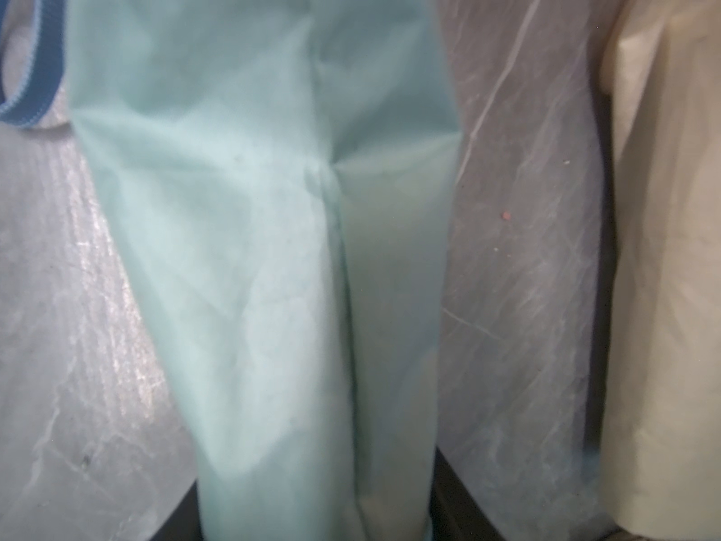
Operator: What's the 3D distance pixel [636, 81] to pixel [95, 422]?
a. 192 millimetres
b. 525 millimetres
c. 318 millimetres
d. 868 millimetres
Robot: a
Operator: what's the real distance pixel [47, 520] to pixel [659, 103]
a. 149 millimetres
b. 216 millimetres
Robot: b
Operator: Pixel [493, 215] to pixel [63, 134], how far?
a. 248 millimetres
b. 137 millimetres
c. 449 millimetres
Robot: b
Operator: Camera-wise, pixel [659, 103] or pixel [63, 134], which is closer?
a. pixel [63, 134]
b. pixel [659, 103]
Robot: a
